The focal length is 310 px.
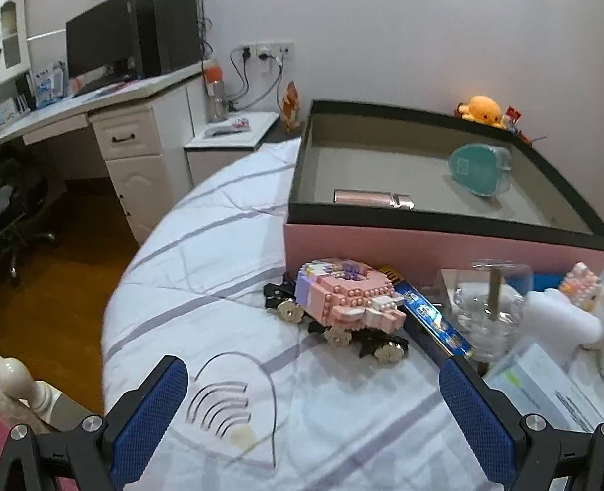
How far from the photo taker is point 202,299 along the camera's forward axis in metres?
0.187

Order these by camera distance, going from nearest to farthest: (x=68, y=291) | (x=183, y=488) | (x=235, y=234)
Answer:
(x=183, y=488) < (x=235, y=234) < (x=68, y=291)

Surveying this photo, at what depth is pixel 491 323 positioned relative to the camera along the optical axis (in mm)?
141

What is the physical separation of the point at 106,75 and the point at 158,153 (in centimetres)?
79.8

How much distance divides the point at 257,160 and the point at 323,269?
0.707 ft

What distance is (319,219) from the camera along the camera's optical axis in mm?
175

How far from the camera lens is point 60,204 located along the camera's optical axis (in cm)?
169.1

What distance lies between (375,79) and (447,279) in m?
1.261

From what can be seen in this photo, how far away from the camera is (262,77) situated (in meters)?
1.234

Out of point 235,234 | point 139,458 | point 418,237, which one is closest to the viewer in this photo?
point 139,458

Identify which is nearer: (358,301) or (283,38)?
(358,301)

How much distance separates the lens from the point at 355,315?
0.457 feet

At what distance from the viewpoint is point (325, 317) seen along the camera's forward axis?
0.146m

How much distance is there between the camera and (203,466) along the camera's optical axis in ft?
0.363

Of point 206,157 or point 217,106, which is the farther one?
point 217,106

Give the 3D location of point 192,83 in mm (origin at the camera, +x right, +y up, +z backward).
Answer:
(-446, 667, -1067)

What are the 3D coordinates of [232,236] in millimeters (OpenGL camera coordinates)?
(-54, 8, -235)

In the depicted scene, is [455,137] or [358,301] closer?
[358,301]

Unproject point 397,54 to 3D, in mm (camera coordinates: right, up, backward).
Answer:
(397, 824, -1070)

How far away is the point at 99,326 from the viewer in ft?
3.221

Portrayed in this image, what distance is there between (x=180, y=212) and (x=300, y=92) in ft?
3.942

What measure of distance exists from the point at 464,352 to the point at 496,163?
21.2cm

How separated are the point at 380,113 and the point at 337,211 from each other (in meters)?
0.237
